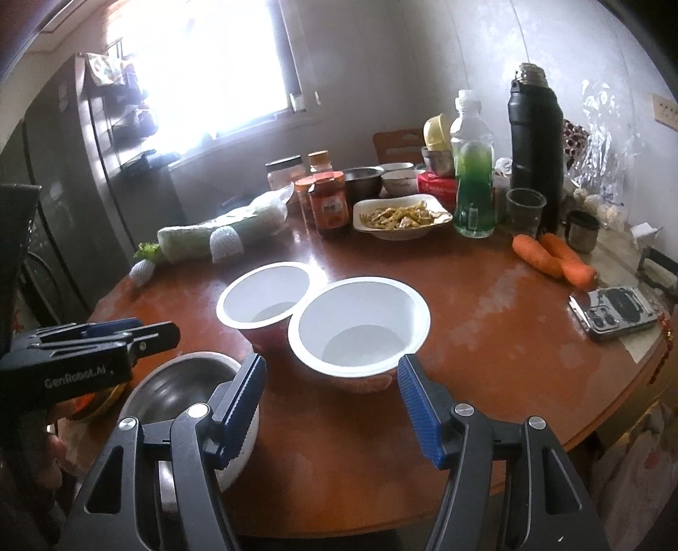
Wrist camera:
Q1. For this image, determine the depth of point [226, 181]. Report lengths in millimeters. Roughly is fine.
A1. 1316mm

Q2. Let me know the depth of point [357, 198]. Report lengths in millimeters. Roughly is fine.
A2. 588mm

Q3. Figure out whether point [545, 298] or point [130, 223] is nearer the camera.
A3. point [545, 298]

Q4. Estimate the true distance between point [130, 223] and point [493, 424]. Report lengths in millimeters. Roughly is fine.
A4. 1254mm

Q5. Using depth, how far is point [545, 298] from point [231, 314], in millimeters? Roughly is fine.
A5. 356mm

